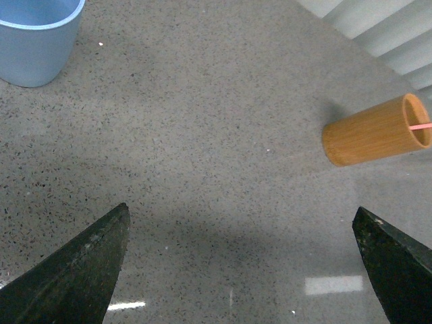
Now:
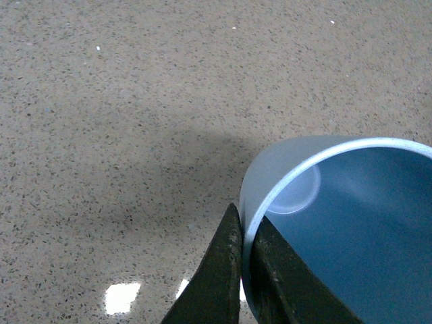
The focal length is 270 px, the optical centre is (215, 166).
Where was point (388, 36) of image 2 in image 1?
[300, 55]
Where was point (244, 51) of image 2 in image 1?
[208, 29]
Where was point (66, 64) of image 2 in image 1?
out of view
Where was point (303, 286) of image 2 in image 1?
on the gripper
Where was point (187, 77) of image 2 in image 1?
[165, 31]
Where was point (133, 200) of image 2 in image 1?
[113, 107]
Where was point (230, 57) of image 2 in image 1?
[198, 29]
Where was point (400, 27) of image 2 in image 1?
[307, 52]
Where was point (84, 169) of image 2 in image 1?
[73, 70]
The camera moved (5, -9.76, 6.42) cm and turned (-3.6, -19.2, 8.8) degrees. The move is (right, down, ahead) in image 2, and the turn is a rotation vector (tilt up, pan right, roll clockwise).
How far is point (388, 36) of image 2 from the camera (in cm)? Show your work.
In image 1: (300, 55)
Lens distortion: small
Without the rotation = (300, 55) rotated by (3.6, 19.2, -8.8) degrees = (395, -10)
Disparity in y = -10 - 36 = -46 px
Pixels from centre = -10 - 166 = -176 px
Depth = (focal length × move down - pixels from centre × move ahead) / disparity = (270 × (-9.76) - (-176) × 6.42) / (-46) = (-2635.2 - (-1129.92)) / (-46) = -1505.28 / (-46) = 32.7 cm
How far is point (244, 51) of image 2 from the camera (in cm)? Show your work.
In image 1: (208, 29)
Lens distortion: small
Without the rotation = (208, 29) rotated by (3.6, 19.2, -8.8) degrees = (278, -3)
Disparity in y = -3 - 51 = -54 px
Pixels from centre = -3 - 166 = -169 px
Depth = (focal length × move down - pixels from centre × move ahead) / disparity = (270 × (-9.76) - (-169) × 6.42) / (-54) = (-2635.2 - (-1084.98)) / (-54) = -1550.22 / (-54) = 28.7 cm
